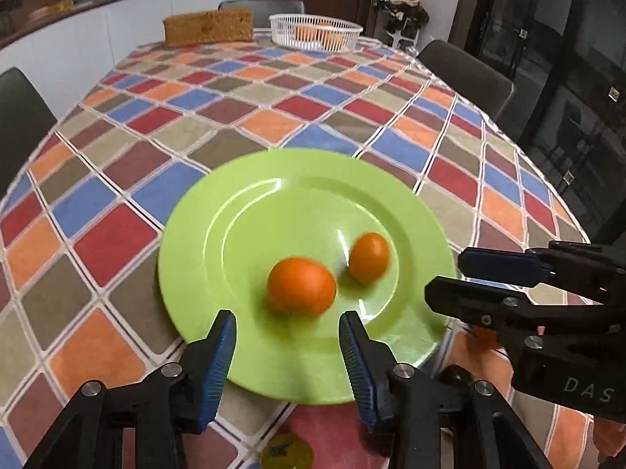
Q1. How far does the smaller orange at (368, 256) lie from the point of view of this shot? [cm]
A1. 18.0 centimetres

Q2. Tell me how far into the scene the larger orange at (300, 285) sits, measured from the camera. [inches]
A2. 6.0 inches

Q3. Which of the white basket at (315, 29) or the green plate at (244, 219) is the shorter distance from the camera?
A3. the green plate

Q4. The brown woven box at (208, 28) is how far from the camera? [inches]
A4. 23.1 inches

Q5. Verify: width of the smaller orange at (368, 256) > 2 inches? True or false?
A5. false

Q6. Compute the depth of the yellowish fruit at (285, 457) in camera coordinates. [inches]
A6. 4.4 inches

